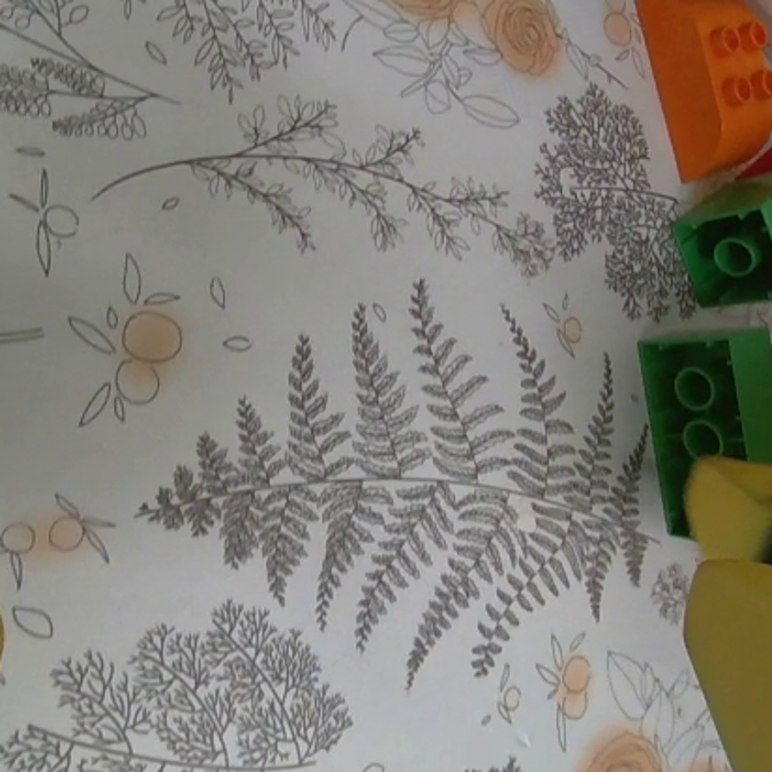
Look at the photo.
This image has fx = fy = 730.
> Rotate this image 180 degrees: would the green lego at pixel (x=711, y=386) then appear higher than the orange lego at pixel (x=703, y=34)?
Yes.
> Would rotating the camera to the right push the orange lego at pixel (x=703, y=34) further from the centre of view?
No.
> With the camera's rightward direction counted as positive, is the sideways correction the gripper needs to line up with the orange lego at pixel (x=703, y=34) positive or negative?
Positive.
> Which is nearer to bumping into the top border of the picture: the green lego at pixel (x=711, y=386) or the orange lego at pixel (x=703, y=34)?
The orange lego.
